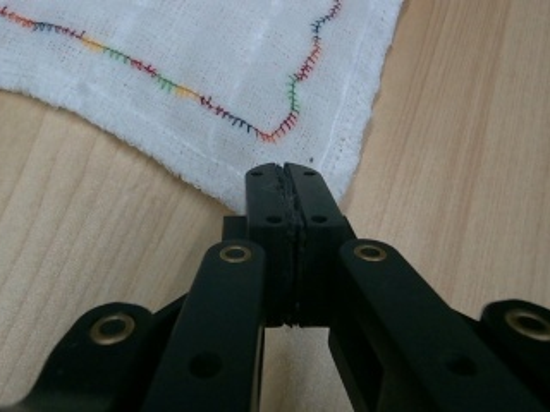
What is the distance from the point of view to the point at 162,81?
5.34 inches

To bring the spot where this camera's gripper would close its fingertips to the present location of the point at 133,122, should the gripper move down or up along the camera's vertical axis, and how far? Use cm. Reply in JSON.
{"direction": "up", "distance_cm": 2.5}

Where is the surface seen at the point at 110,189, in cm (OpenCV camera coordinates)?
(-5.3, -0.5, 11.8)

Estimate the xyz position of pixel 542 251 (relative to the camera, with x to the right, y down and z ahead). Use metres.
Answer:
(0.092, 0.016, 0.133)

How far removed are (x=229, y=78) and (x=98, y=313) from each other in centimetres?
10.4

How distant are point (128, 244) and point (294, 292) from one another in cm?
5.7

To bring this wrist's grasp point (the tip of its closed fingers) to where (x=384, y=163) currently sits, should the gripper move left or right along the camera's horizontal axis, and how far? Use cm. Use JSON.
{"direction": "right", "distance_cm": 4.0}

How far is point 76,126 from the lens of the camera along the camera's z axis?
0.407 feet

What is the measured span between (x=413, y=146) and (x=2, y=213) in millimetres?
141

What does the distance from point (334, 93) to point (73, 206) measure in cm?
10.2

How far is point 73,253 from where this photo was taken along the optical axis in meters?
0.109

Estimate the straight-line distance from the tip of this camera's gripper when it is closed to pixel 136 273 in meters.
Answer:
0.047

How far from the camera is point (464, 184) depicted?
13.8 centimetres

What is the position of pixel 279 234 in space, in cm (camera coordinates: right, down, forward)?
(0.1, 0.6, 8.3)

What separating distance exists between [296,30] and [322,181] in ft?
0.281

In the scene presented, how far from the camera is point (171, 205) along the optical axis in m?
0.119

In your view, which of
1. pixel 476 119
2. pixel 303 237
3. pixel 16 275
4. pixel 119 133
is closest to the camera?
pixel 303 237

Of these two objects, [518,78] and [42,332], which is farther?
[518,78]

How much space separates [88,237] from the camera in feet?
0.365

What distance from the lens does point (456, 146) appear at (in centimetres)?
14.4

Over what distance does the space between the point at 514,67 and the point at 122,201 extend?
0.169 meters

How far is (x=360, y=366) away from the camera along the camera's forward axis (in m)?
0.073

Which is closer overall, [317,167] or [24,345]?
[24,345]

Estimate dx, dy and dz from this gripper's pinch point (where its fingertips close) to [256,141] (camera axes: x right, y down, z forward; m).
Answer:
(-0.005, -0.018, 0.024)

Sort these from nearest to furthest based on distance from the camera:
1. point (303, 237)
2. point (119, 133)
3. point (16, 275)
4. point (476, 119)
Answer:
1. point (303, 237)
2. point (16, 275)
3. point (119, 133)
4. point (476, 119)

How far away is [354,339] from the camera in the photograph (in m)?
0.075
